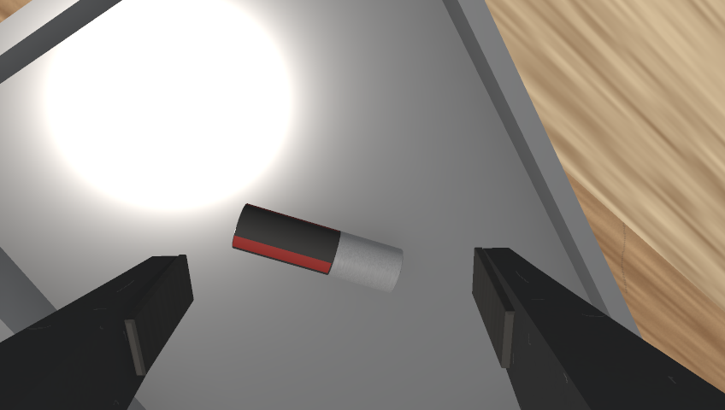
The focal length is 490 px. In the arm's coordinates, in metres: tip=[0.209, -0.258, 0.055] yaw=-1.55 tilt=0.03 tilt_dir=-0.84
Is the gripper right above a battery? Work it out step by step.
Battery: at (317, 248)
Going straight down, the gripper lands at: (340, 176)
Gap right in the image ≈ -0.009 m
Gap up in the image ≈ -0.023 m
Image right, in the arm's axes = (cos(yaw), sin(yaw)) = (cos(-1.55), sin(-1.55)) = (0.021, -1.000)
Image up, in the arm's axes = (-sin(yaw), cos(yaw)) = (1.000, 0.021)
Move = gap right × image right + gap up × image up = -0.009 × (0.021, -1.000) + (-0.023) × (1.000, 0.021) = (-0.023, 0.009) m
New position = tip + move = (0.209, -0.258) + (-0.023, 0.009) = (0.186, -0.249) m
Distance to move = √((-0.023)² + 0.009²) = 0.025 m
Lined up (within 0.02 m)? 0.025 ≥ 0.02, so no
